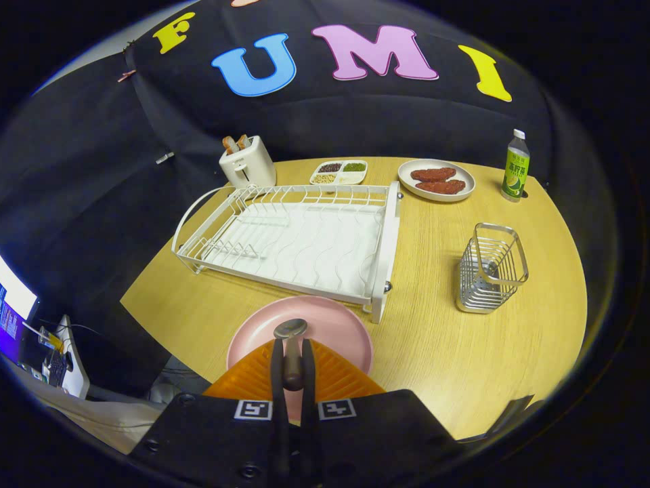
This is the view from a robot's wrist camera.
1. Check the photo: how much farther is the white toaster at pixel (247, 163) than pixel (481, 198)?
Options: 10.6 cm | 15.4 cm
10.6 cm
2. Does the small divided tray at pixel (339, 172) lie beyond 120 cm of the camera?
Options: No | Yes
No
3. Compare the white dish rack at pixel (295, 240) with the pink plate at pixel (323, 325): which one is closer to the camera?
Options: the pink plate | the white dish rack
the pink plate
4. What distance separates the white dish rack at pixel (295, 240) from the wooden table at pixel (431, 352)?
Options: 32.1 cm | 50.9 cm
32.1 cm
5. Is pixel (349, 311) more remote from the camera than pixel (217, 310)?
Options: Yes | No
No
6. How much is the distance from the small divided tray at pixel (339, 172) to the pink plate at pixel (323, 325)?
Options: 147.1 cm | 47.5 cm | 83.6 cm | 258.9 cm
47.5 cm
